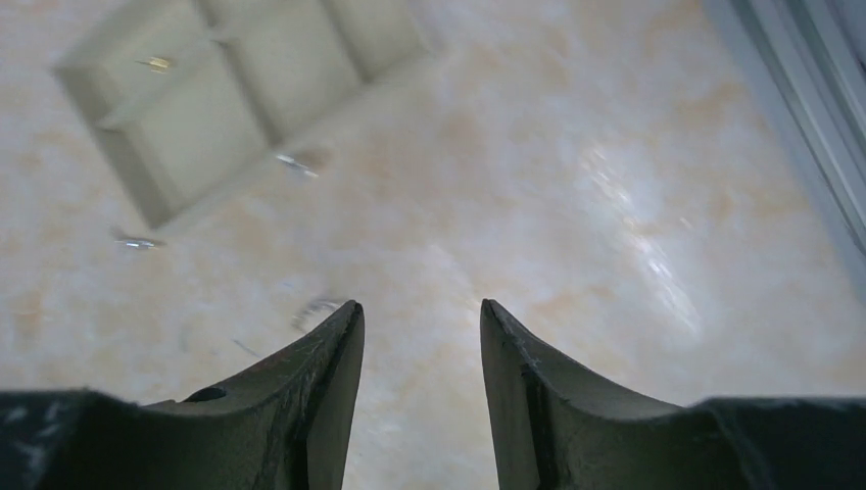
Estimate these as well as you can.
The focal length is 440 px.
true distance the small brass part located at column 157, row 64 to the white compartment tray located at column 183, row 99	2.9 cm.
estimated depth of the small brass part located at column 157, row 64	30.2 cm.
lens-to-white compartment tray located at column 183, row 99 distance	30.4 cm.
